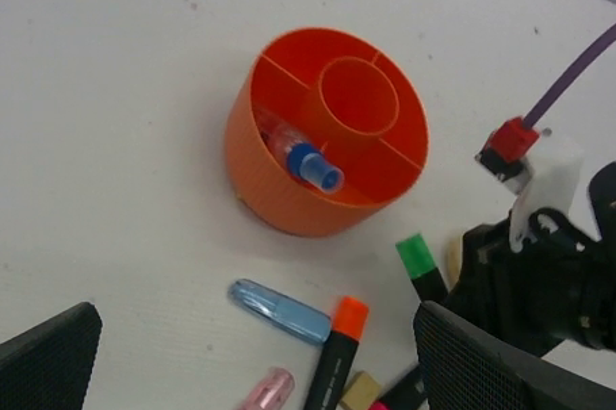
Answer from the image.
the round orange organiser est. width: 14.5 centimeters
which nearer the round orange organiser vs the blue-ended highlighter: the round orange organiser
